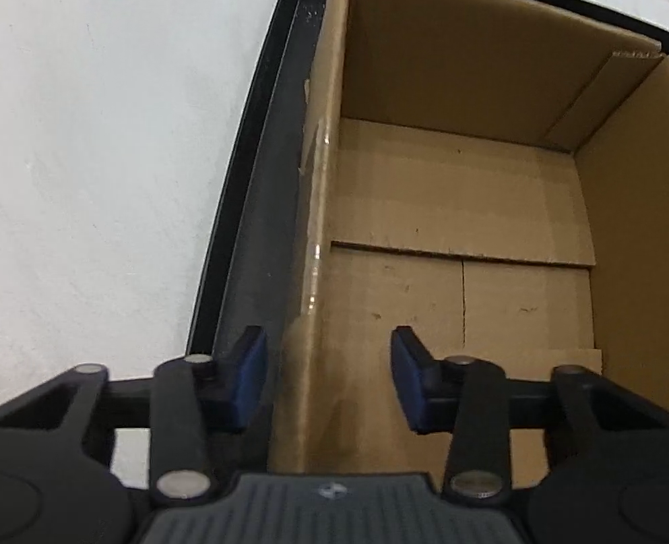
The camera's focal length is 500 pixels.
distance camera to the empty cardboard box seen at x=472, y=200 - 9.0 in
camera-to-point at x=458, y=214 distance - 8.9 in
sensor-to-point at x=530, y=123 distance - 8.5 in
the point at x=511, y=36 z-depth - 6.6 in
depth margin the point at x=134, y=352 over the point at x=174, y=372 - 4.5 in
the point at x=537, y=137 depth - 9.0 in
